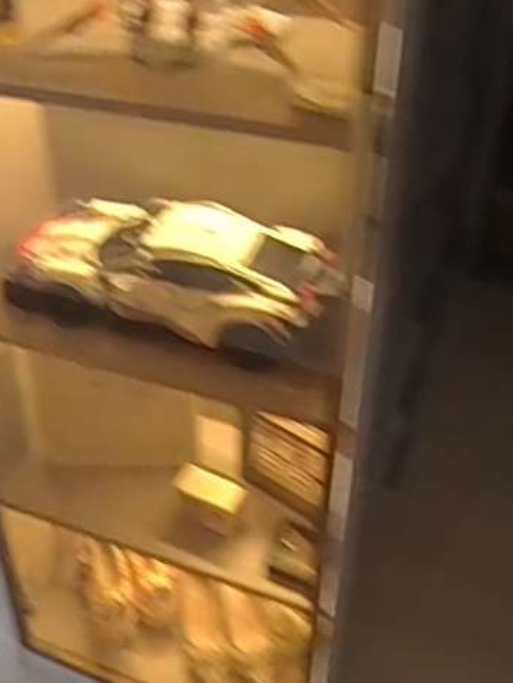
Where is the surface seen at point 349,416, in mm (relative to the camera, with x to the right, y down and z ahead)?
(103, 83, 948)

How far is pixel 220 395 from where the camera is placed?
3.248 ft

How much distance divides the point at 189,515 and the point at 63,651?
423 millimetres

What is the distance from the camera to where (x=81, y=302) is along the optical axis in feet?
3.40

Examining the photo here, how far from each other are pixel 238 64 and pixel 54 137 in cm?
39.3

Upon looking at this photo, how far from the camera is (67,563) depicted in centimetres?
153.2

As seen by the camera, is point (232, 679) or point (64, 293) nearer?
point (64, 293)

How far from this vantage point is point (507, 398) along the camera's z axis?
209.2 cm

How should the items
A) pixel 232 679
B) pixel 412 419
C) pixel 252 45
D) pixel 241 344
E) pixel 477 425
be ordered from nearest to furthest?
pixel 252 45 < pixel 241 344 < pixel 232 679 < pixel 412 419 < pixel 477 425

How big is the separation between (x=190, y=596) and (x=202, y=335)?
664 millimetres

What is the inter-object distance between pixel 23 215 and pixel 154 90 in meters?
0.45

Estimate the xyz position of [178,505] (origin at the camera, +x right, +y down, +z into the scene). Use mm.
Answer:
(-115, 237, 1217)

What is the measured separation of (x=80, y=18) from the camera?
0.85 m

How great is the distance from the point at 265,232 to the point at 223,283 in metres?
0.11

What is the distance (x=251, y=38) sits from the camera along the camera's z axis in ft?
2.70

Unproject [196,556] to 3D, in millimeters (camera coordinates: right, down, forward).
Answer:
(-89, 308, 1215)

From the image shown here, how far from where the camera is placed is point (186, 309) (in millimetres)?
992

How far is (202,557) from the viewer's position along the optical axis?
1.21 metres

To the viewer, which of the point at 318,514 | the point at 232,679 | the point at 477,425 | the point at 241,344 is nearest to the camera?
the point at 241,344

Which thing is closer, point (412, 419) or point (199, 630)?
point (199, 630)

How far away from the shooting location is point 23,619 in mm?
1394

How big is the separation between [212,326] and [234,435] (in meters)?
0.43

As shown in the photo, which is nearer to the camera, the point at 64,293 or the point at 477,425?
the point at 64,293
